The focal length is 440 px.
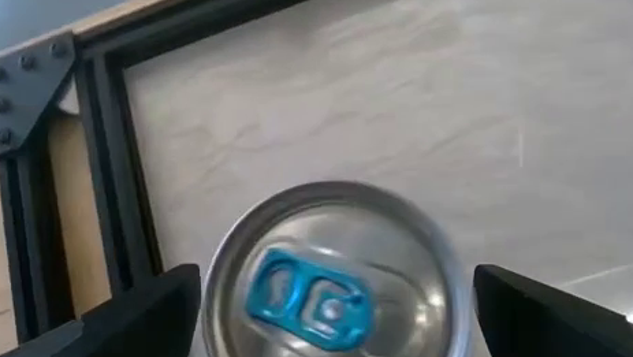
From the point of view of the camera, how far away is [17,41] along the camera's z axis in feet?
0.944

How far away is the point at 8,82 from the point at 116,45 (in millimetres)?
71

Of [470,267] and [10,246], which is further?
[10,246]

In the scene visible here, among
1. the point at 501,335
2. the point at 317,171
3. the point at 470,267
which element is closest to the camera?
the point at 501,335

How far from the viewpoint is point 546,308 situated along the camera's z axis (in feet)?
0.263

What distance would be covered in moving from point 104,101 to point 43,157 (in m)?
0.050

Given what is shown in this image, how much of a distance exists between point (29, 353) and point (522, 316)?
8.6 cm

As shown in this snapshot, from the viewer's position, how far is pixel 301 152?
24.1 centimetres

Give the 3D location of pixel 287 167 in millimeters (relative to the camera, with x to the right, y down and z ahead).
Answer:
(-16, -6, 240)

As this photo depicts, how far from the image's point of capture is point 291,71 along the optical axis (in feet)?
0.834

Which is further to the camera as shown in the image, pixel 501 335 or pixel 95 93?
pixel 95 93

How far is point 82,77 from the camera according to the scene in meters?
0.260

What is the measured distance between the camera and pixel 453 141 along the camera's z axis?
0.229 m

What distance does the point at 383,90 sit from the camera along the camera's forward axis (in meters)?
0.242

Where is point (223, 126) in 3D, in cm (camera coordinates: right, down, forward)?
(-5.3, -2.9, 25.2)

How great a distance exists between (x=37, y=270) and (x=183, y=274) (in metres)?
0.186

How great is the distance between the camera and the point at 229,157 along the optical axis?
0.809ft
